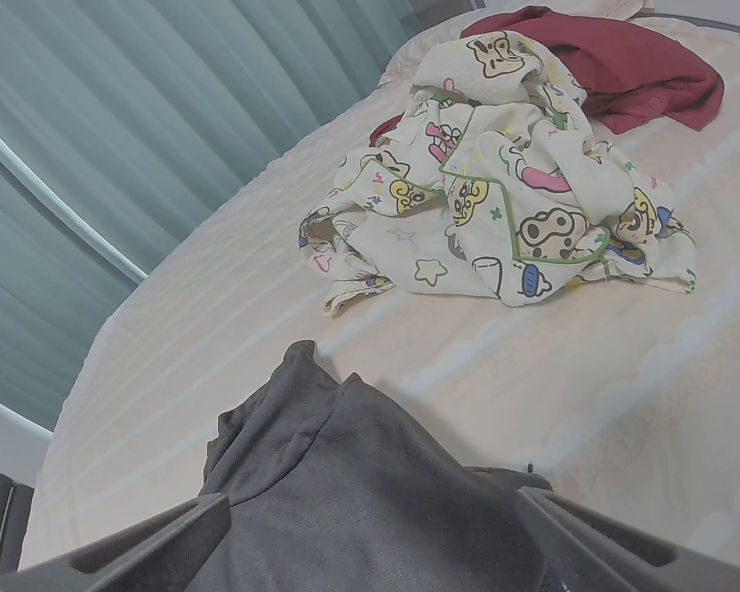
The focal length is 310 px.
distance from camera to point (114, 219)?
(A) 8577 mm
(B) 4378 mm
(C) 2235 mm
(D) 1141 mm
D
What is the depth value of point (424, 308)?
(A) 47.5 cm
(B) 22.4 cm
B
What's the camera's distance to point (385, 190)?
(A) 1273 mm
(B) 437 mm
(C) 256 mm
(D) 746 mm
C
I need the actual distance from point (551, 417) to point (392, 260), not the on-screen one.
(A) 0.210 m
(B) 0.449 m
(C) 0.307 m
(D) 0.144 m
D
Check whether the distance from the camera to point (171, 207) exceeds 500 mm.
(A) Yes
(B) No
A
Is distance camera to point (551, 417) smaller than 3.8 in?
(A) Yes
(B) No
B
